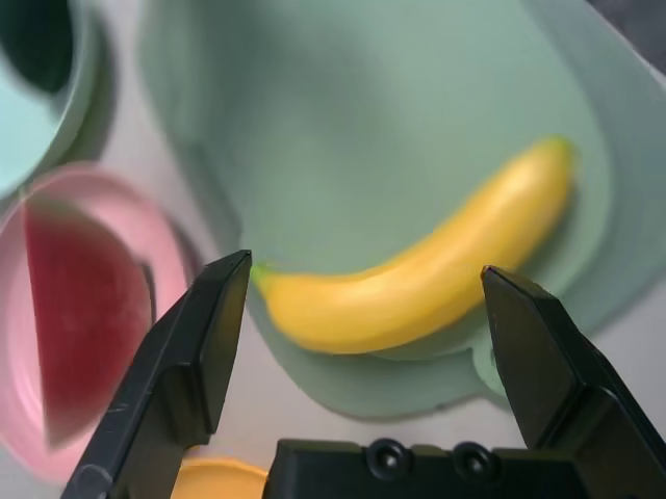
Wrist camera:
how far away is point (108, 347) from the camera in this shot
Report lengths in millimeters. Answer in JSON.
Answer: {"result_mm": 243}
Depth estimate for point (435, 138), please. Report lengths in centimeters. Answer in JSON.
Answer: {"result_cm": 21}
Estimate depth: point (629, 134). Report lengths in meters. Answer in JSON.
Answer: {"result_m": 0.17}
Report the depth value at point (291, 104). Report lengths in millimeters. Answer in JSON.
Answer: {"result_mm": 243}
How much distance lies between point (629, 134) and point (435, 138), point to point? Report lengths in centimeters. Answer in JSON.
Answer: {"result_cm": 8}
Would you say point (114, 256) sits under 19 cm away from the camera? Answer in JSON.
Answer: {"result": false}
